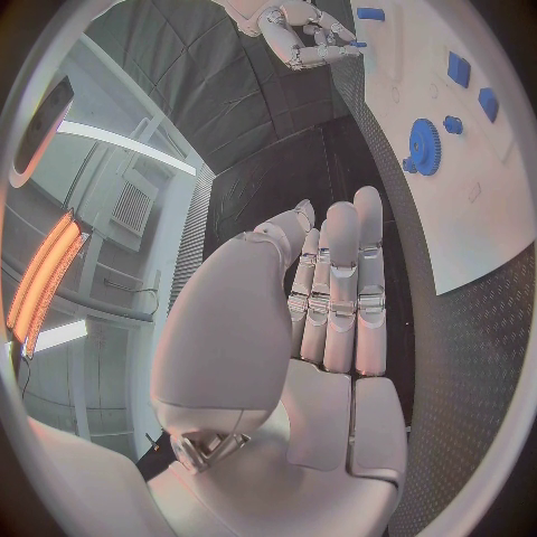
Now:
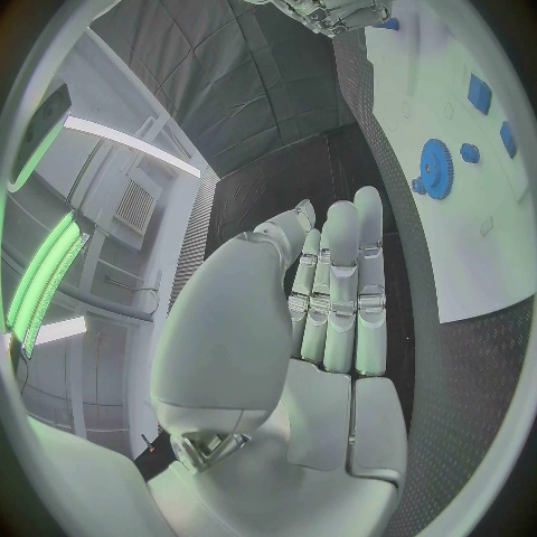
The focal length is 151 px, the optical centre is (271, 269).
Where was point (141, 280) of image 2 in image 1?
[140, 281]
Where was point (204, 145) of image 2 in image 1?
[199, 143]
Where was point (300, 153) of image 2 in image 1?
[295, 147]
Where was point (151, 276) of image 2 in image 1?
[150, 277]
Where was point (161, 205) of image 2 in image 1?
[158, 205]
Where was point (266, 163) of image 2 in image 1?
[262, 158]
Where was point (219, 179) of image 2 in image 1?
[215, 176]
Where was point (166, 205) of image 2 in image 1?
[162, 205]
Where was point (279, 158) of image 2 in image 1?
[274, 152]
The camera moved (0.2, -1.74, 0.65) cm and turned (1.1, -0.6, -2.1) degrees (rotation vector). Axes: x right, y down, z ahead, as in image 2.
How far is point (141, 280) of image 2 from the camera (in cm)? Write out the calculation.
Match in image 1: (140, 281)
Lens distortion: too large to triangulate
Depth by eye ≈ 148.2 cm
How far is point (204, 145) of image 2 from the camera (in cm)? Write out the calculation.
Match in image 1: (199, 143)
Lens distortion: too large to triangulate
Depth by eye ≈ 108.8 cm
